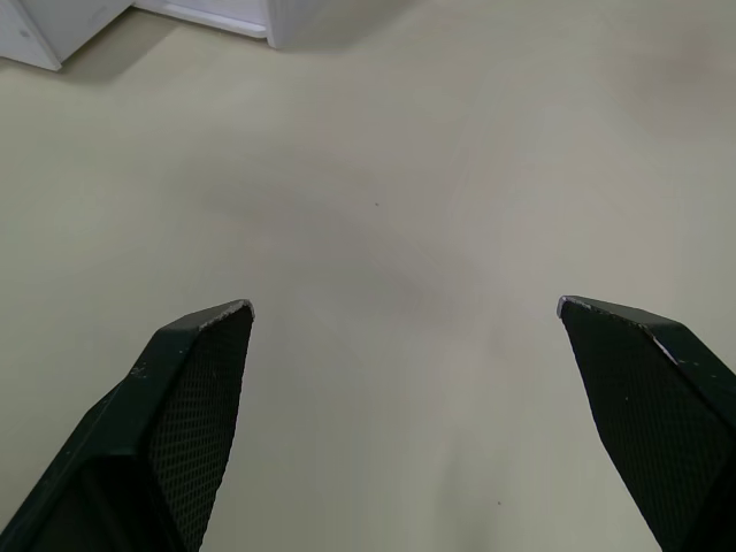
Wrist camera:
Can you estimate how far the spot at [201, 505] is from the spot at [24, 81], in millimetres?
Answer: Measured point to point, the spot at [24, 81] and the spot at [201, 505] are 365 millimetres apart.
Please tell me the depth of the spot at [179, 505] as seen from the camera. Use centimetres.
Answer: Seen from the camera, the spot at [179, 505] lies at a depth of 6 centimetres.
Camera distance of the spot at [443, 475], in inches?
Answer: From where the picture was taken, the spot at [443, 475] is about 6 inches away.
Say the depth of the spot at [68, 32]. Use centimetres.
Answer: The spot at [68, 32] has a depth from the camera of 30 centimetres.
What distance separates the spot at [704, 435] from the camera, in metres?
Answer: The spot at [704, 435] is at a depth of 0.06 metres.
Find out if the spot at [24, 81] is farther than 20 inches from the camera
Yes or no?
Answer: no
